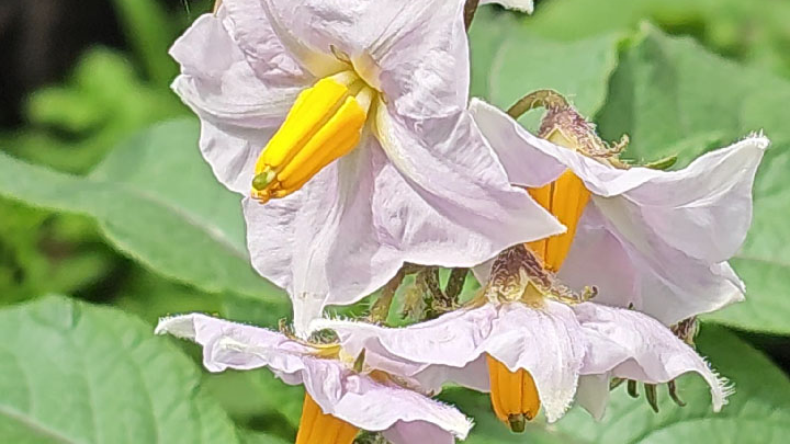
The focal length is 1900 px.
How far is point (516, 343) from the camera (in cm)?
13.1
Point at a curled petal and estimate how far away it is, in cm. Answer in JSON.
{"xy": [324, 238], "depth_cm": 14.1}
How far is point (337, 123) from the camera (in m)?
0.136
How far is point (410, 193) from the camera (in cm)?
13.7
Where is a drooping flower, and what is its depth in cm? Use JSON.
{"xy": [342, 105], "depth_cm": 13.7}
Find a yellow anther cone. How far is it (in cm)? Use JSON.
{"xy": [313, 135], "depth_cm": 13.6}
